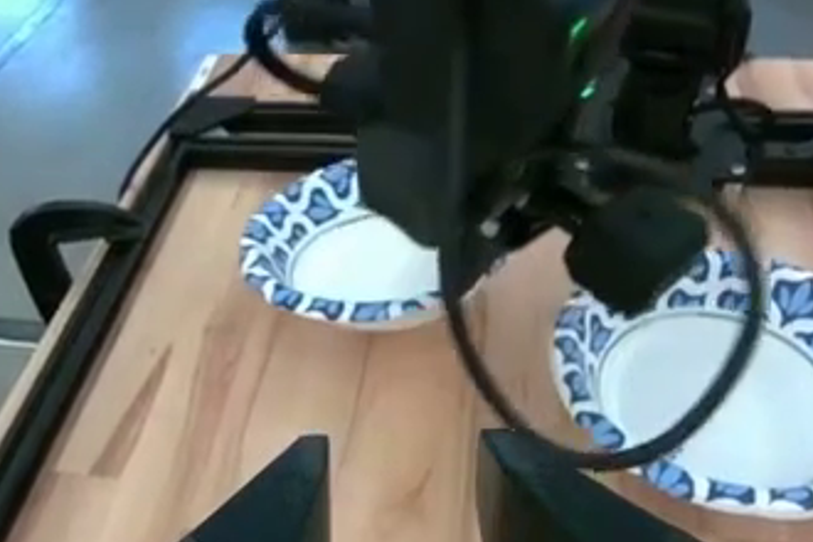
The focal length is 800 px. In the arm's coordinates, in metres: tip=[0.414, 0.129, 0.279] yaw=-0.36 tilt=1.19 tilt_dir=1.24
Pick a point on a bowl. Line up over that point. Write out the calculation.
Bowl: at (806, 447)
Going straight down, the gripper lands: below the image
Gap right in the image ≈ 0.217 m
Gap up in the image ≈ 0.197 m
Image right, in the arm's axes = (cos(yaw), sin(yaw)) = (cos(-0.36), sin(-0.36)) = (0.936, -0.352)
Image up, in the arm's axes = (-sin(yaw), cos(yaw)) = (0.352, 0.936)
Move = gap right × image right + gap up × image up = 0.217 × (0.936, -0.352) + 0.197 × (0.352, 0.936) = (0.272, 0.108) m
New position = tip + move = (0.414, 0.129) + (0.272, 0.108) = (0.686, 0.237) m
Length of the move = √(0.272² + 0.108²) = 0.293 m
Lined up to begin with (within 0.02 m)? 0.293 ≥ 0.02, so no
